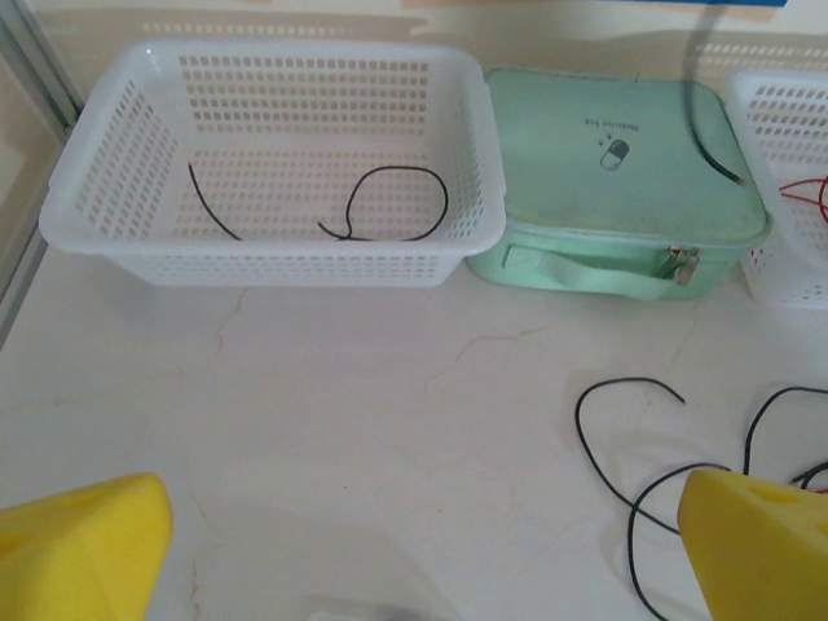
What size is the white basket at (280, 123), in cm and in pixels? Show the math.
Actual span ≈ 35.7 cm
Edge pixels: (60, 162), (501, 162)
Apparent span = 501 − 60 = 441 px
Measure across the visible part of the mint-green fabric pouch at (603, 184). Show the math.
Actual span ≈ 22.0 cm
Edge pixels: (506, 174), (761, 201)
Apparent span = √((761 − 506)² + (201 − 174)²) = 256 px
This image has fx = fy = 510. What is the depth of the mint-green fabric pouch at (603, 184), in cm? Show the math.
Distance = focal length × actual span ÷ apparent span = 510 × 22.0 ÷ 256 = 43.8 cm
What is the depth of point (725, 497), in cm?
8.1
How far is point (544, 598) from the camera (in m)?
0.350
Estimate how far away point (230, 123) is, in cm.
54.8
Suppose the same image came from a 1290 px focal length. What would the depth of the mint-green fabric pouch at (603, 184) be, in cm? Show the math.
Distance = focal length × actual span ÷ apparent span = 1290 × 22.0 ÷ 256 = 110.9 cm
